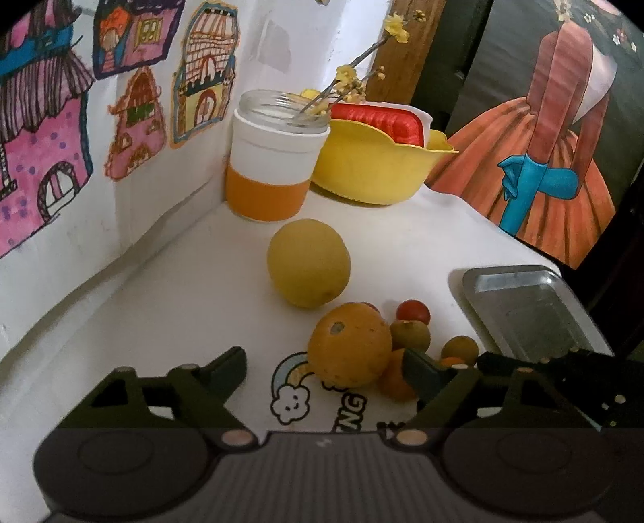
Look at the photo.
If the gripper fingers can only open to 3 cm, is the yellow round fruit located at (309, 262) too wide to fit between them?
=> yes
Direction check: does moving the metal tray located at (528, 309) to the yellow bowl located at (361, 164) mean going left or right in the image?
=> left
What horizontal direction, left or right, takes the metal tray located at (528, 309) to the yellow round fruit located at (309, 262) in this picture?
=> left
Is the yellow round fruit located at (309, 262) a place that the yellow bowl located at (361, 164) reaches by moving closer to the camera or farther from the camera?
=> closer
Does the metal tray located at (528, 309) have to move farther from or closer to the camera to get to the yellow round fruit located at (309, 262)?
=> closer
